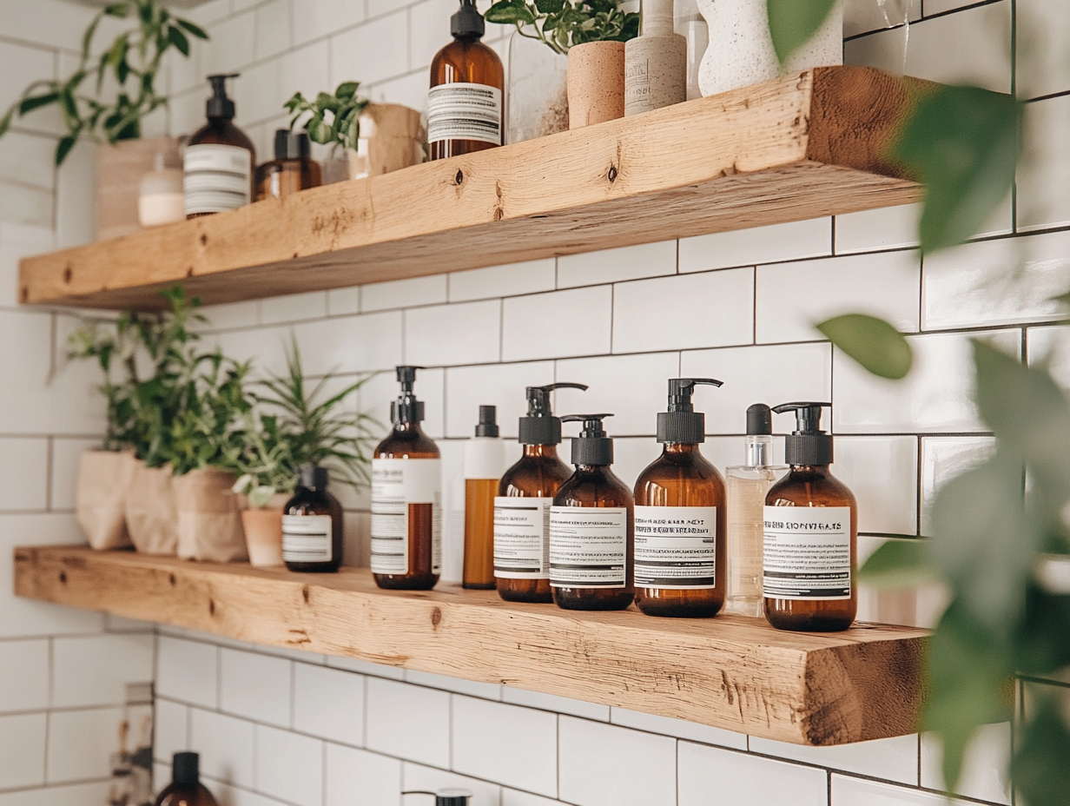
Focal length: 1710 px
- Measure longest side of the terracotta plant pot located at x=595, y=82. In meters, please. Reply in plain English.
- Estimated 0.07 m.
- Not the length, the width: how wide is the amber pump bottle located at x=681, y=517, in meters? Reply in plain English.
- roughly 0.07 m
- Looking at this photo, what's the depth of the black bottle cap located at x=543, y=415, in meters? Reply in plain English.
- Estimated at 1.48 m.
